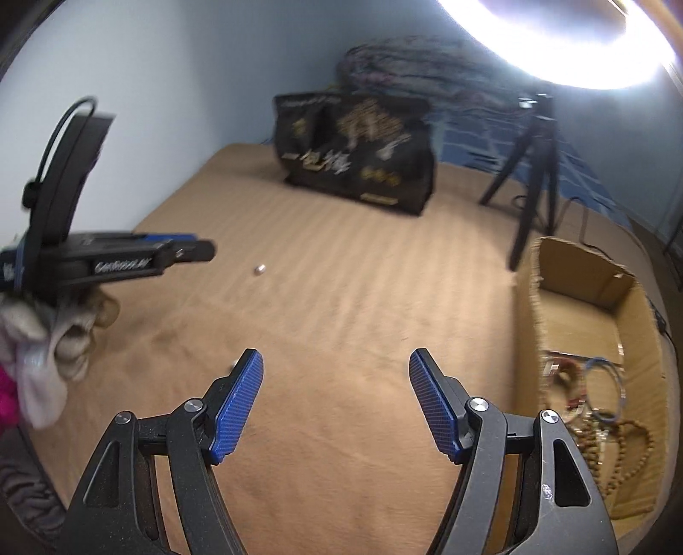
Input: How far does the surface at 470,174 sit from the surface at 138,389 in centimeters?
Output: 55.5
Input: How far is the surface at 460,195 located from the surface at 460,435 in centimeters?
Output: 36.3
Input: Of the surface at 460,435 and the surface at 460,195, which one is farther from the camera?
Output: surface at 460,195
Input: Tell me which of the surface at 138,389 and the surface at 483,96 sits nearer to the lens.
Output: surface at 138,389
